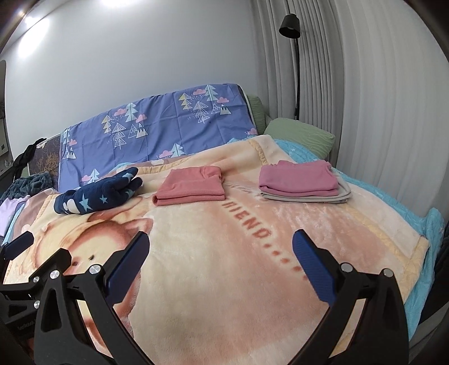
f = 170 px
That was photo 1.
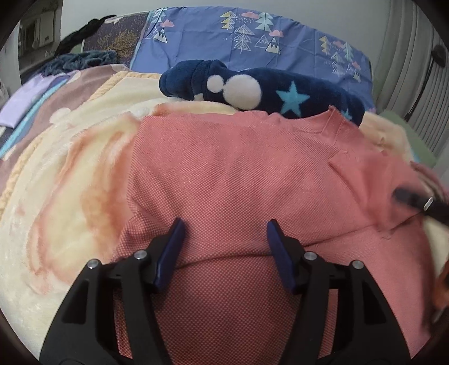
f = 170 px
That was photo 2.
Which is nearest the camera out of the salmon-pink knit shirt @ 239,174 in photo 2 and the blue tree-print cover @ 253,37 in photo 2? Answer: the salmon-pink knit shirt
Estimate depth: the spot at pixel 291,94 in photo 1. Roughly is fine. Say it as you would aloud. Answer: one hundred thirteen centimetres
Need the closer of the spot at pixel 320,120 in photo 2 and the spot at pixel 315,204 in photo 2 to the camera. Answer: the spot at pixel 315,204 in photo 2
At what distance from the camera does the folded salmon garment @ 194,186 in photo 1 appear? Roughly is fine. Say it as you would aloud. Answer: forty-eight centimetres
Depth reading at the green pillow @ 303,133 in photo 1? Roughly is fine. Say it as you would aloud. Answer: eighty-seven centimetres
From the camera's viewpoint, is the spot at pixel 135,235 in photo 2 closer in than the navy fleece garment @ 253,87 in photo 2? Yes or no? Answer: yes
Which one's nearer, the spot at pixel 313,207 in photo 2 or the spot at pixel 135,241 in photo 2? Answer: the spot at pixel 135,241 in photo 2
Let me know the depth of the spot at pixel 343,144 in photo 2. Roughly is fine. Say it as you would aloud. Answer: twenty-two centimetres
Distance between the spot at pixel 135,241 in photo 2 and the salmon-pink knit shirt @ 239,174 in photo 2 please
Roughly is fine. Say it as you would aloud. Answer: ten centimetres
